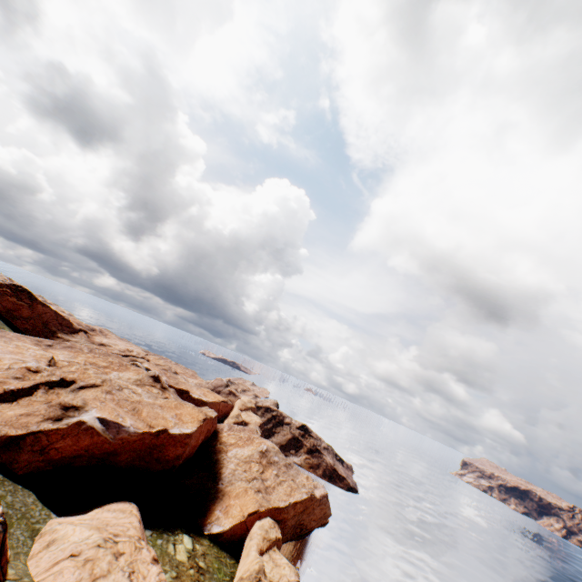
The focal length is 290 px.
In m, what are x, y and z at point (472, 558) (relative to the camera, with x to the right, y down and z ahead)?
(42.63, 62.93, 68.38)

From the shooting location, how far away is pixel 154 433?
36.9 meters

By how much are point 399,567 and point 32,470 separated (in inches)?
2336

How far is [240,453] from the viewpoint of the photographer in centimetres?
5678

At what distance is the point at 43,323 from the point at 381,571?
80946mm

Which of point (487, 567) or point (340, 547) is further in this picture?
point (487, 567)

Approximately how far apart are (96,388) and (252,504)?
89.0ft

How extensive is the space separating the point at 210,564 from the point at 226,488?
41.0ft

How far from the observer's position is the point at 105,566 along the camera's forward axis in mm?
20266

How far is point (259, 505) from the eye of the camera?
40875 millimetres

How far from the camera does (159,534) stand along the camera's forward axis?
3133cm

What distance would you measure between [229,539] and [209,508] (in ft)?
16.7

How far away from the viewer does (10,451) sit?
2686 cm

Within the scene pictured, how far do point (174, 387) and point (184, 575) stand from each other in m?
43.6

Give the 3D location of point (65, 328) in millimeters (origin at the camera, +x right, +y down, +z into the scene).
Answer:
(-54382, 9119, 70312)

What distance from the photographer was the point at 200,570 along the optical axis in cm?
3039

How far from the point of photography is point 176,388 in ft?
225

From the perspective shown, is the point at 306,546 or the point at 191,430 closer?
the point at 191,430

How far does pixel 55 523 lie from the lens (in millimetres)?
23656

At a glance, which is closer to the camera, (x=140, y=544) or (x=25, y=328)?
(x=140, y=544)

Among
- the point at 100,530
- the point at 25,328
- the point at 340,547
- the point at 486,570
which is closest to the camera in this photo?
the point at 100,530

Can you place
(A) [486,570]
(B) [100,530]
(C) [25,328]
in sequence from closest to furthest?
(B) [100,530]
(C) [25,328]
(A) [486,570]

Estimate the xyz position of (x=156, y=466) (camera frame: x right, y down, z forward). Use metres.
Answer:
(-18.87, 24.63, 40.94)
